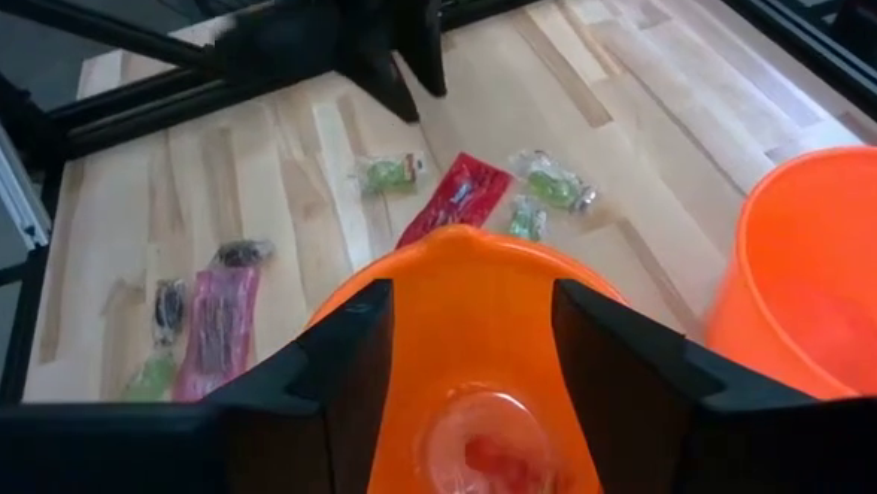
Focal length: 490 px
For horizontal centring in the image, the pink packet at (224, 294) has to move to the right.
Measured along the camera's axes, the move that sends the pink packet at (224, 294) to where the red packet at (473, 187) is comes to 20.7 centimetres right, 9.0 centimetres up and 2.1 centimetres forward.
